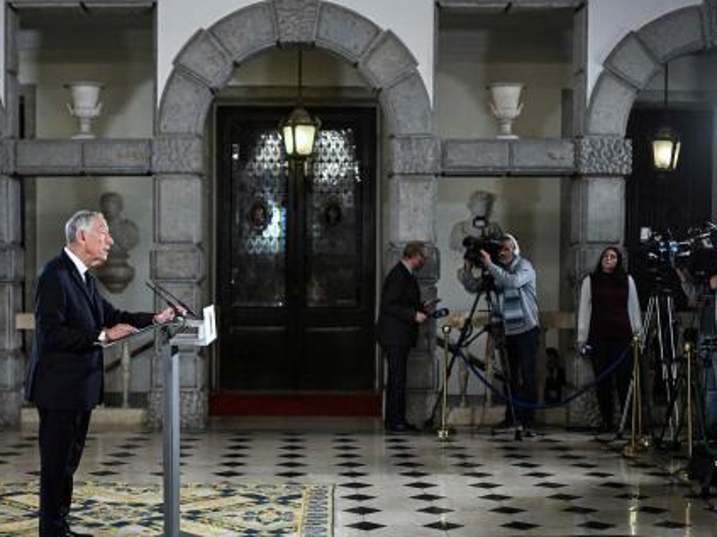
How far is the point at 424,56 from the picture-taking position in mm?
11701

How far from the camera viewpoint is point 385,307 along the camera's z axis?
11.4 m

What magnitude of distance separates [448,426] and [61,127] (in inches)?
215

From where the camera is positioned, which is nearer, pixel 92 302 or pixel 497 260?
pixel 92 302

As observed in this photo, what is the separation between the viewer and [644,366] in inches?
411

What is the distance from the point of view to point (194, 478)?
9072mm

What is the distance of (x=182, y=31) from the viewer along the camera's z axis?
11677mm

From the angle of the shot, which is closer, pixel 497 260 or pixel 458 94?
pixel 497 260

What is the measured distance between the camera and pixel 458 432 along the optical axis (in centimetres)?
1145

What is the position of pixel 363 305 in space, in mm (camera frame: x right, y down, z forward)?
(54, 397, 14511)

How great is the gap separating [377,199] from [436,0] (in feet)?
10.6

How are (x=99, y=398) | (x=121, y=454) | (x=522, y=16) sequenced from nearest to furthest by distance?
(x=99, y=398) → (x=121, y=454) → (x=522, y=16)

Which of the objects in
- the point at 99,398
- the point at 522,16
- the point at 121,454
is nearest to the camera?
the point at 99,398

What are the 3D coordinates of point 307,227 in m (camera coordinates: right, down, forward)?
(-0.54, -0.43, 14.49)

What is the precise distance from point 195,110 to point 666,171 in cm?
517

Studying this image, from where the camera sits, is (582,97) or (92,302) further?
(582,97)

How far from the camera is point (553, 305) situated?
47.4 feet

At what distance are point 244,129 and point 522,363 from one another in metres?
4.65

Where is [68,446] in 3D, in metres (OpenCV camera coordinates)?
(-1.38, 0.85, 6.48)

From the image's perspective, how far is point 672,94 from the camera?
14.1m

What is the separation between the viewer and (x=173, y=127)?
11673mm

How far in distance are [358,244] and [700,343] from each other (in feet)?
19.3

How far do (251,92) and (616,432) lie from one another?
5.50m
